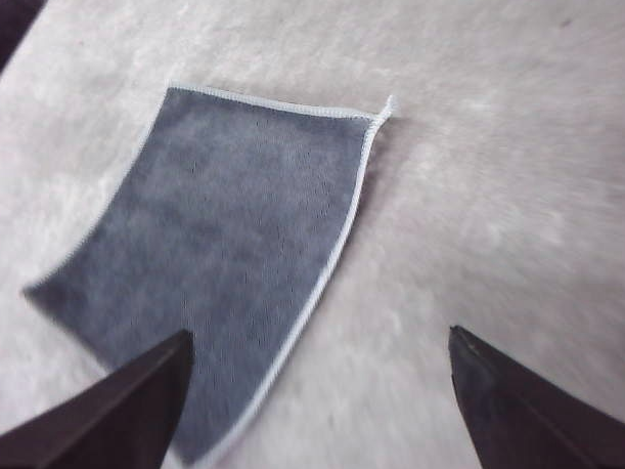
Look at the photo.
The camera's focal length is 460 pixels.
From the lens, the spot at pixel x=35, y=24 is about 75 cm away.
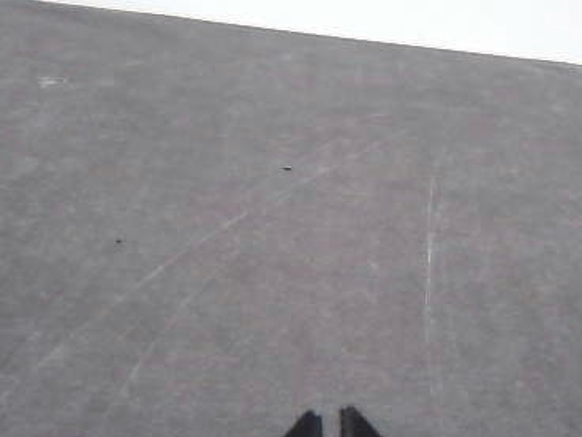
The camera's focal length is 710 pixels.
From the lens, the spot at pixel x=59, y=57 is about 57 cm away.
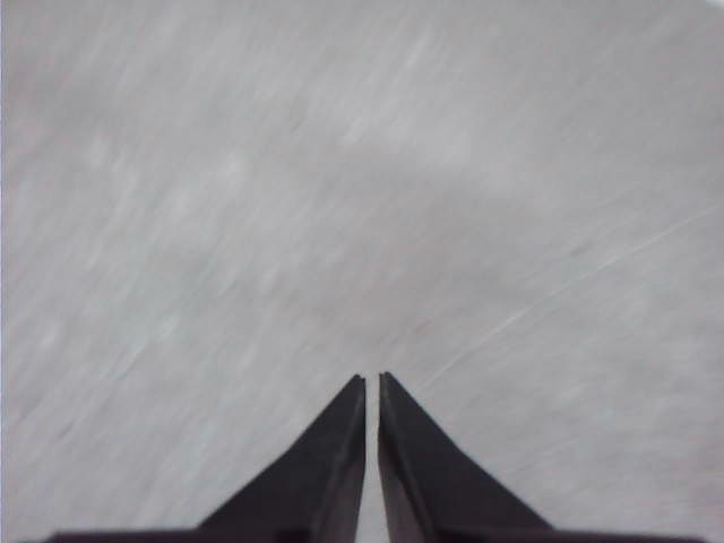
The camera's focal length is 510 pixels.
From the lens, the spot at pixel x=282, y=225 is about 35 cm away.
